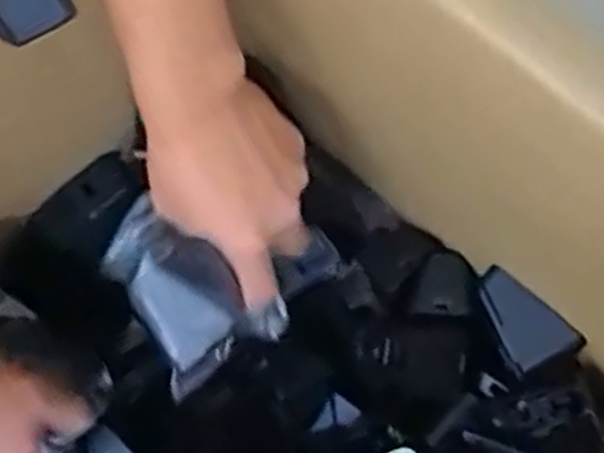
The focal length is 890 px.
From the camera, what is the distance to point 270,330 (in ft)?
1.744

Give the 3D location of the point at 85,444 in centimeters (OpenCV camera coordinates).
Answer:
(-12.5, 12.6, 51.5)

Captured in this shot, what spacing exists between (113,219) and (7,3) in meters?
0.238

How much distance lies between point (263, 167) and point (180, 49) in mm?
80

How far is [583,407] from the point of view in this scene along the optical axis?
0.491 metres

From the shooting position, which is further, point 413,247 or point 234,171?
point 413,247

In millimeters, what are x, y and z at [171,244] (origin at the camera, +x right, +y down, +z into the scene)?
(-74, 10, 503)

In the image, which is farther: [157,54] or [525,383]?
[525,383]

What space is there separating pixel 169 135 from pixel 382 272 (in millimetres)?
186

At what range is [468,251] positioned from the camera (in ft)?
1.744

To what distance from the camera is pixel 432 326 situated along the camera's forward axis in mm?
531

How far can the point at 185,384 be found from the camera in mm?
516

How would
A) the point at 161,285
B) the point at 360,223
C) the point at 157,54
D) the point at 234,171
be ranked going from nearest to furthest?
the point at 157,54, the point at 234,171, the point at 161,285, the point at 360,223

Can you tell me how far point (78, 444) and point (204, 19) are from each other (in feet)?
0.879

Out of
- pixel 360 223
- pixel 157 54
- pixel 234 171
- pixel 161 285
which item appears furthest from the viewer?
pixel 360 223

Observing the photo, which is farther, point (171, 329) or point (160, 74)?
point (171, 329)

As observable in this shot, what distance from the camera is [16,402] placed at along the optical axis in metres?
0.435

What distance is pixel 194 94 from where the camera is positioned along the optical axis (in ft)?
1.297

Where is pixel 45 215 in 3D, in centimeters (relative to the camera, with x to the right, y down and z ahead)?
(-16.4, -0.7, 57.0)

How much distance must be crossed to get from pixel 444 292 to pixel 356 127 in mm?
113

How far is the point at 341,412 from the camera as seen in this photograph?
0.543 meters

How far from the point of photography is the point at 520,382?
520 millimetres

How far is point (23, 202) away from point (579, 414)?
1.154ft
